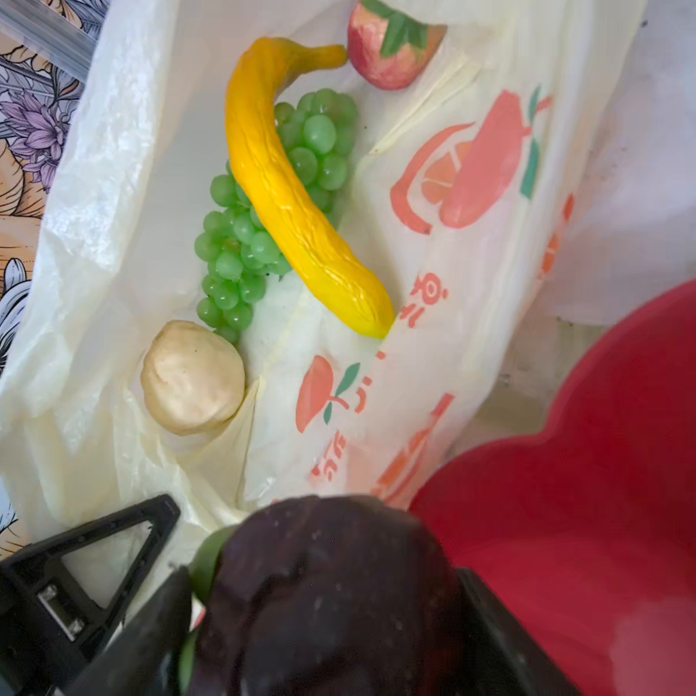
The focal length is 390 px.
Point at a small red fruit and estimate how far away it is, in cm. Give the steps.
Position in the image: (392, 44)
Opposite edges: (348, 31), (427, 63)
Apparent size = √((427 − 348)² + (63 − 31)²) = 85 px
Actual size ≈ 4.5 cm
Depth = focal length × actual size / apparent size = 390 × 4.5 / 85 = 20.6 cm
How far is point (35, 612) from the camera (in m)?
0.18
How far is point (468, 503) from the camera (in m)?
0.13
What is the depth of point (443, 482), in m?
0.13
